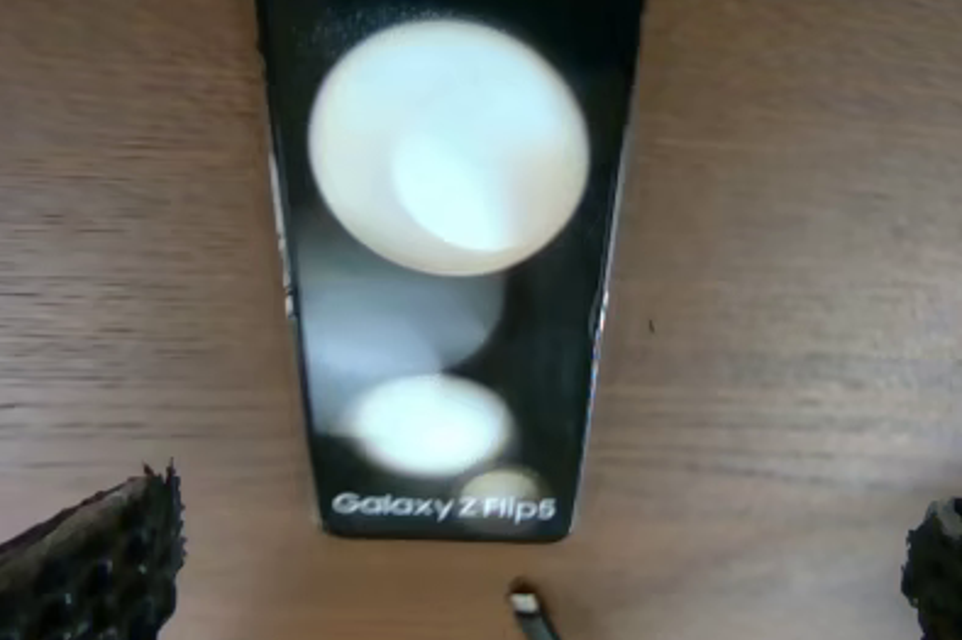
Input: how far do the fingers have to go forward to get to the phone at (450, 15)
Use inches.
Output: 3.1
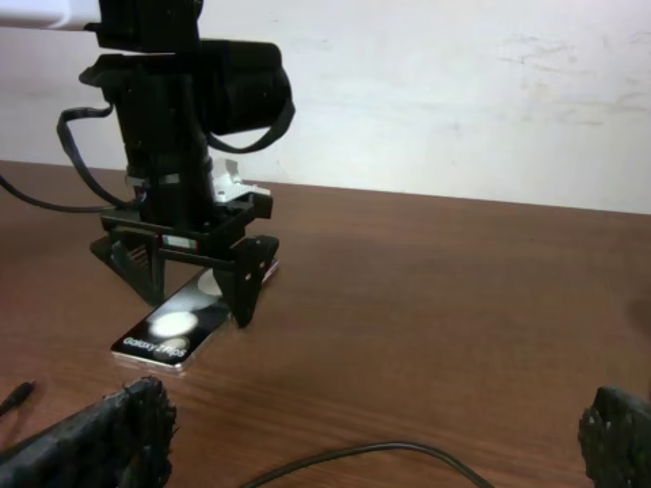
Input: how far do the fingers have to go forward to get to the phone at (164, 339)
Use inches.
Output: 8.9
